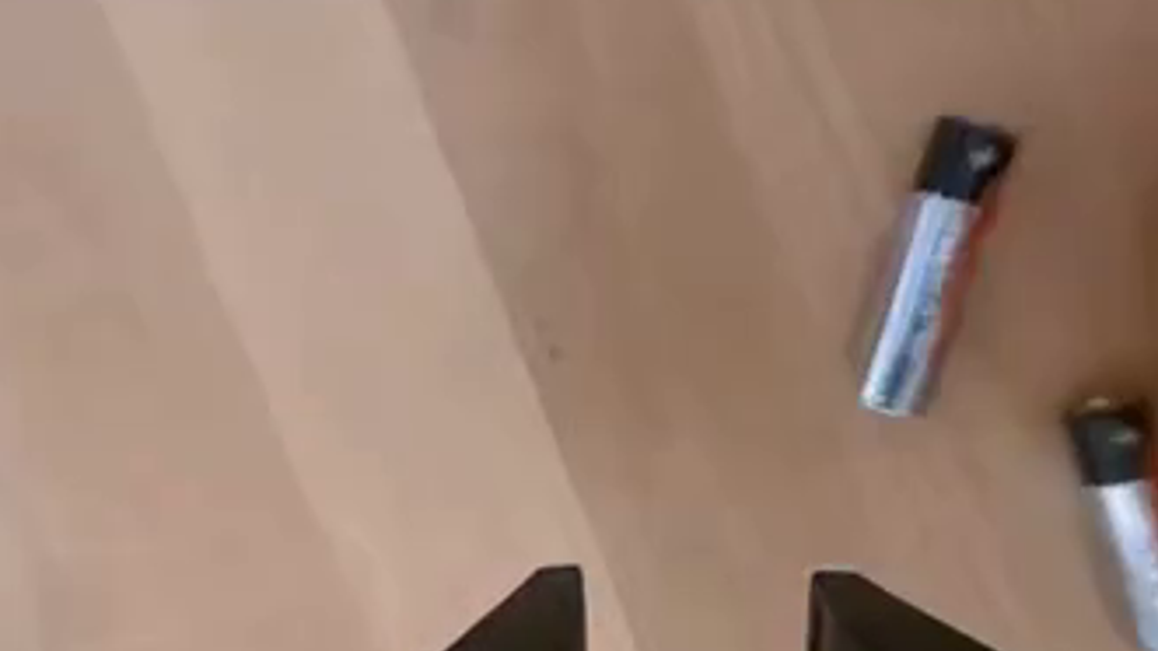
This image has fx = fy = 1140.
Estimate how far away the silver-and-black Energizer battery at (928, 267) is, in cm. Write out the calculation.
Physical span ≈ 5.2 cm
Endpoints: (879, 412), (977, 123)
Span in the image = √((977 − 879)² + (412 − 123)²) = 305 px
Distance from the camera = focal length × physical span / span in the image = 1140 × 5.2 / 305 = 19.4 cm
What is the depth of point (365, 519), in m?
0.217
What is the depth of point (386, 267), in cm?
20.8
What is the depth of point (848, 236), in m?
0.202
